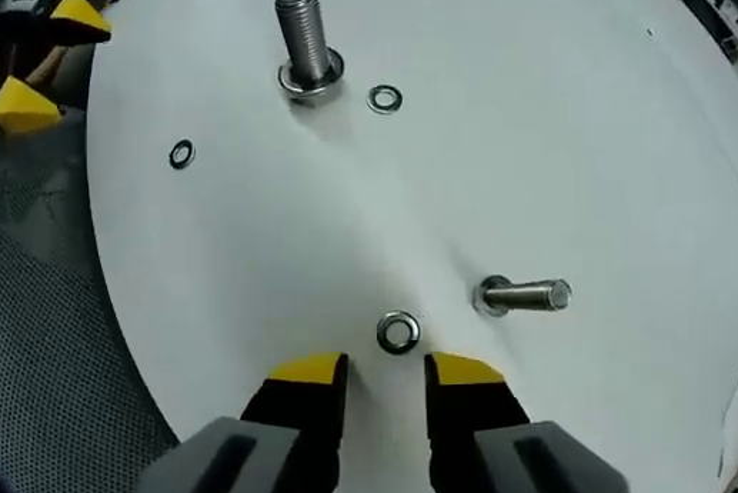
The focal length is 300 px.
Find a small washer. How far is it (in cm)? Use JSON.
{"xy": [397, 317], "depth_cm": 13.2}
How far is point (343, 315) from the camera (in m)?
0.133
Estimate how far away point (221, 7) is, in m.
0.193
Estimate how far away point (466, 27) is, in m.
0.177
